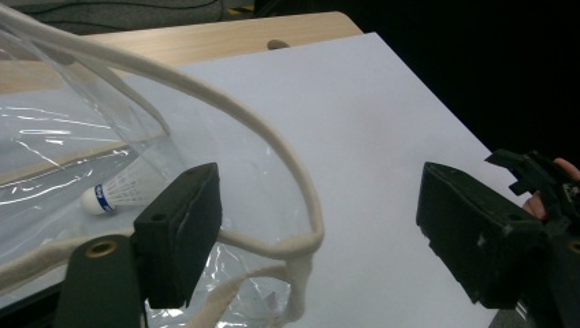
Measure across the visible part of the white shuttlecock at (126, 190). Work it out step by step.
Actual size ≈ 7.0 cm
Endpoints: (92, 212), (156, 172)
Apparent size = √((156 − 92)² + (212 − 172)²) = 75 px
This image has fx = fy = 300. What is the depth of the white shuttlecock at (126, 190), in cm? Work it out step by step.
Depth = focal length × actual size / apparent size = 300 × 7.0 / 75 = 28.0 cm
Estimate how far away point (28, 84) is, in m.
0.317
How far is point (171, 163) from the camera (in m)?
0.326
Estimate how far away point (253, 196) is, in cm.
34.2
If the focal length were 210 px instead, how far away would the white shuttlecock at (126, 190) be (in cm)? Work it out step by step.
Depth = focal length × actual size / apparent size = 210 × 7.0 / 75 = 19.6 cm
